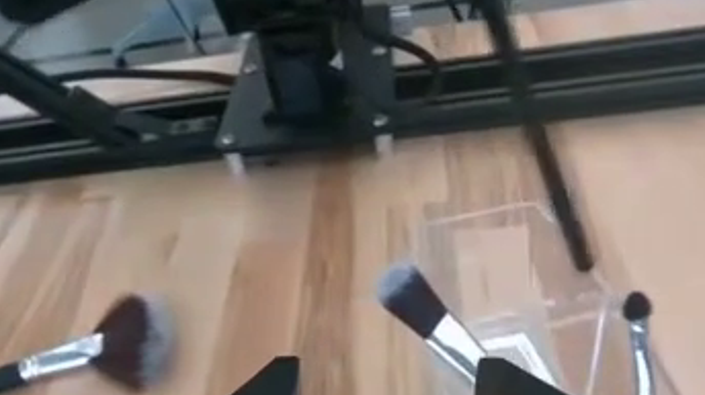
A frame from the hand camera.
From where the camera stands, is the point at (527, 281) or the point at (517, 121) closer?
point at (527, 281)
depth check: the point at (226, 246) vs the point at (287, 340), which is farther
point at (226, 246)
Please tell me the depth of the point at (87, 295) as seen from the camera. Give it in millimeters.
390
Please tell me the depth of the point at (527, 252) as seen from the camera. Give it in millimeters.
366
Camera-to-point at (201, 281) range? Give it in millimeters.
385
